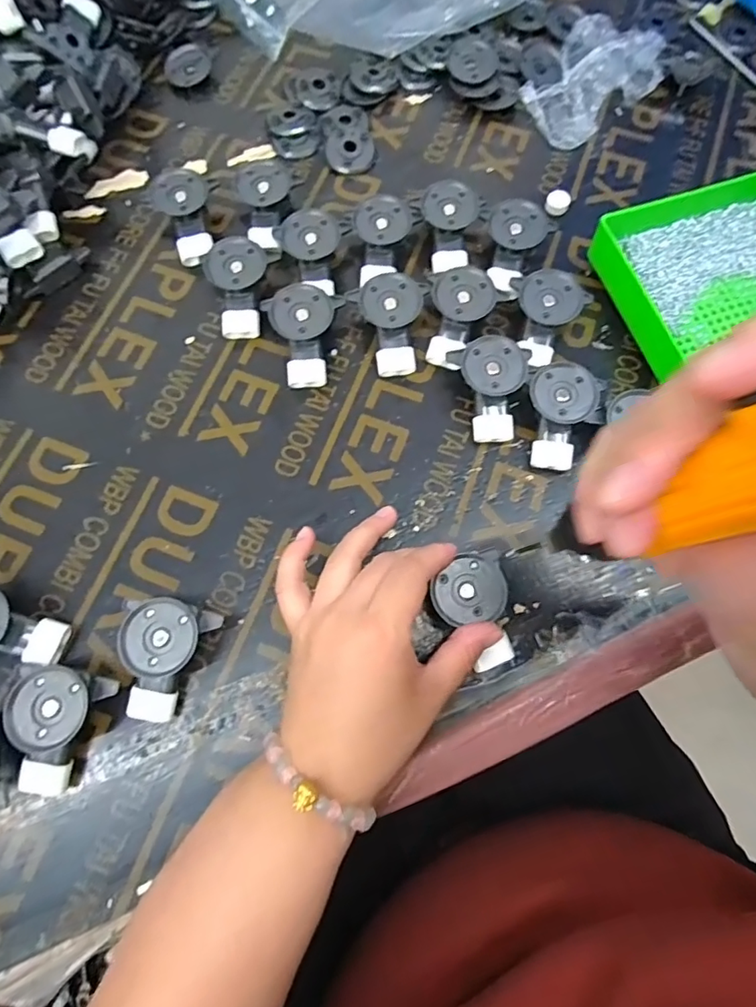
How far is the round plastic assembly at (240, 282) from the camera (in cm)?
37.8
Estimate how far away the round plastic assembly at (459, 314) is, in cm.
37.0
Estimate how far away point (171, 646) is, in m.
0.286
